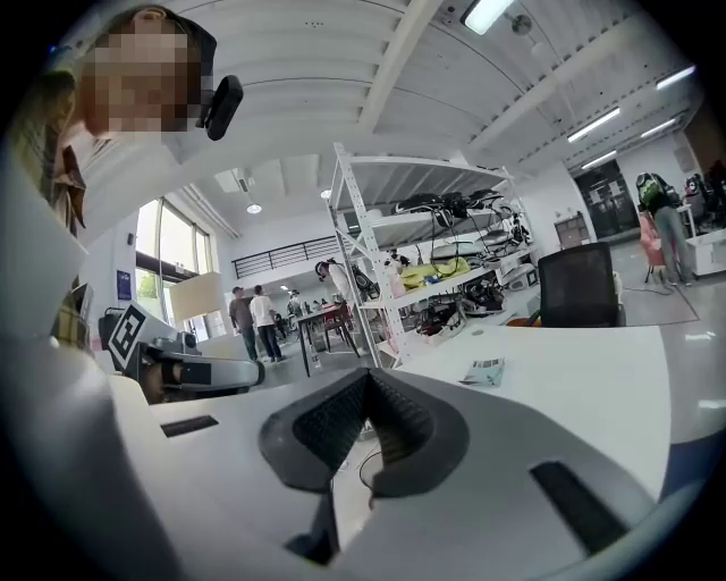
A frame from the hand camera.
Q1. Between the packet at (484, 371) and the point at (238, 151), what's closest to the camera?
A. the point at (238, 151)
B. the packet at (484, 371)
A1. B

